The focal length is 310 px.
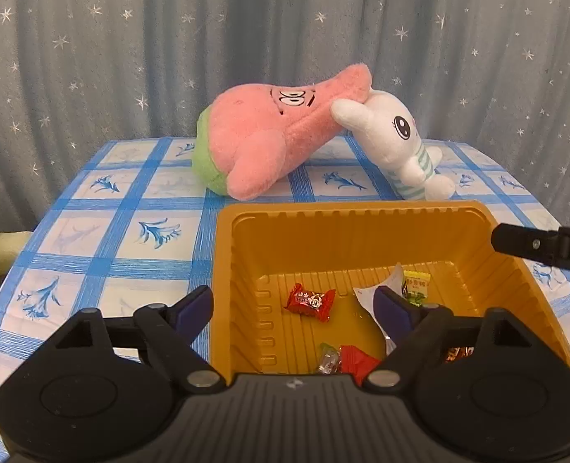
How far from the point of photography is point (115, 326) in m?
0.085

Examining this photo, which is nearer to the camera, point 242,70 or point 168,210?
point 168,210

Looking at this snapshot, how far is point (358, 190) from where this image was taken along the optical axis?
41.6 centimetres

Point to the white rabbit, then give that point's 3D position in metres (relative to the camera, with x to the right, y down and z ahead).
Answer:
[397,144], at (0.125, -0.096, 0.318)

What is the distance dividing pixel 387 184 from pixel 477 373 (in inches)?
15.83

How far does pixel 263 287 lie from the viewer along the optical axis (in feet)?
0.906

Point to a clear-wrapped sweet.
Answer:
(329,361)

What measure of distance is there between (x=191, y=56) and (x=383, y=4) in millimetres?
363

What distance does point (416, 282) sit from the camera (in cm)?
26.9

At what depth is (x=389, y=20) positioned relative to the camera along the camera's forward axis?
0.455 meters

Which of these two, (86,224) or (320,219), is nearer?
(320,219)

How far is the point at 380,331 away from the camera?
24.8 cm

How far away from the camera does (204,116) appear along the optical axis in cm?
35.3

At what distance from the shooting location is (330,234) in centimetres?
27.0

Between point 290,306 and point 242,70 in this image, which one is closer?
point 290,306

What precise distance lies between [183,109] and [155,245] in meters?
0.336

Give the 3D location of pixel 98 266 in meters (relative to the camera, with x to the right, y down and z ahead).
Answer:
(-0.197, 0.039, 0.282)

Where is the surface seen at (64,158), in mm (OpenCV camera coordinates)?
(-509, -158, 562)

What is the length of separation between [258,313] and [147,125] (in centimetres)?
45.8
